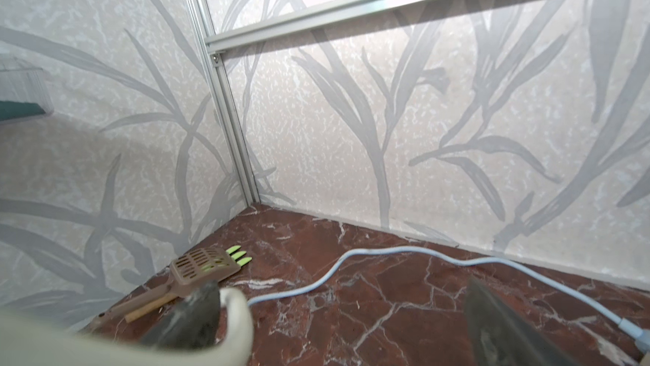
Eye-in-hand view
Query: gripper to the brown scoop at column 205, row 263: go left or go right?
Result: Left.
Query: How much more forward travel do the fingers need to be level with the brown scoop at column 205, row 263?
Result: 24.2 cm.
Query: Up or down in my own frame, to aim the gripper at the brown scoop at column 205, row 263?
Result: Down.
